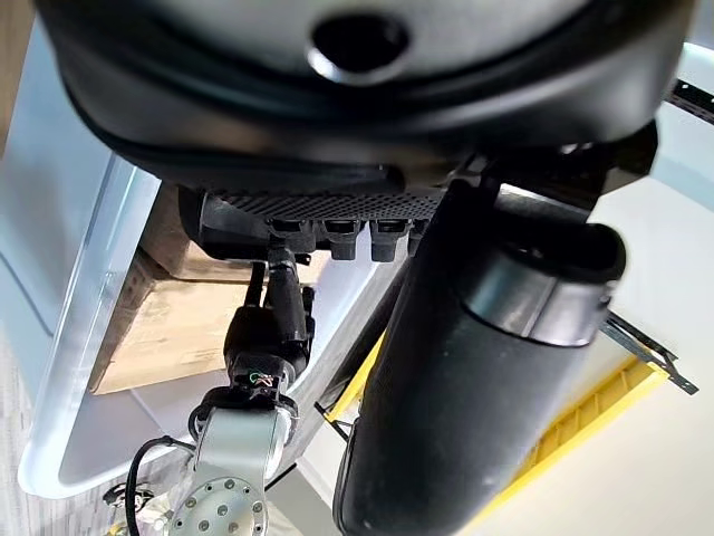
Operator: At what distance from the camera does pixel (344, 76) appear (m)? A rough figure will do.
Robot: 0.05 metres.
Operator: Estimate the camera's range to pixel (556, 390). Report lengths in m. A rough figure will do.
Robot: 0.06 metres.
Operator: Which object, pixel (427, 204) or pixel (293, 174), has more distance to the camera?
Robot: Pixel (427, 204).
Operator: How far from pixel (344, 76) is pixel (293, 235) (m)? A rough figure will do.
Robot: 0.10 metres.
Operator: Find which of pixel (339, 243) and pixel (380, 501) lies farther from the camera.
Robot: Pixel (339, 243).
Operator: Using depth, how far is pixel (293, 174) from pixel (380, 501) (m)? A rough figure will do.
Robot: 0.08 metres.
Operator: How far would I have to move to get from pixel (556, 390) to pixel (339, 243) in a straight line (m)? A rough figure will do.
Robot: 0.11 metres.
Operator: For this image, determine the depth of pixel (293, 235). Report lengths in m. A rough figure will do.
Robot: 0.14 metres.
